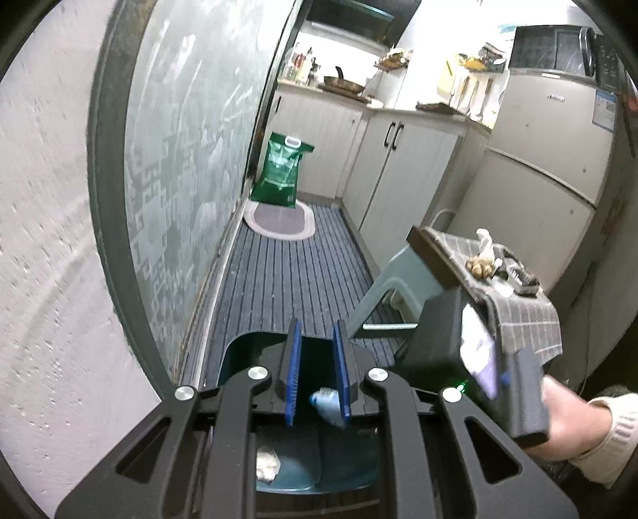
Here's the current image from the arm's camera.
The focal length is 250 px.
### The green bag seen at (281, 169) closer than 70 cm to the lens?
No

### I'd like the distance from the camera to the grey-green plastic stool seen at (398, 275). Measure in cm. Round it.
Approx. 38 cm

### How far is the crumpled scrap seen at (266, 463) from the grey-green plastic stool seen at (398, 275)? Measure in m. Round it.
Approx. 0.45 m

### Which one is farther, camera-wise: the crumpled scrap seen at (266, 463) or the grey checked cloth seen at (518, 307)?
The crumpled scrap

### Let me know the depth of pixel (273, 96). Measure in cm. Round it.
Approx. 116 cm

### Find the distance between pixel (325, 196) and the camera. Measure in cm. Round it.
Approx. 158 cm

